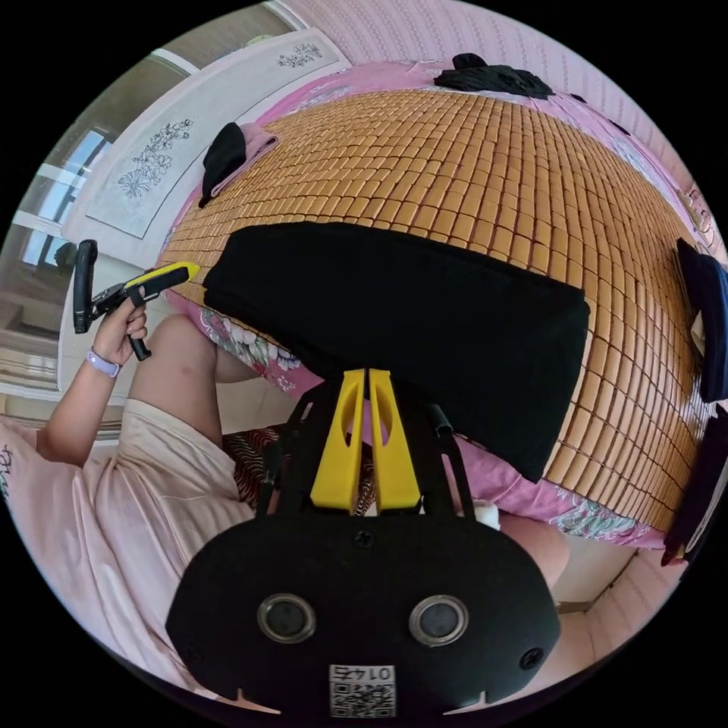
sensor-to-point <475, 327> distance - 0.160 m.
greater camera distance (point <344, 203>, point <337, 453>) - Point <344, 203>.
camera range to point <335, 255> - 0.204 m.
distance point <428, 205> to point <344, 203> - 0.114 m.
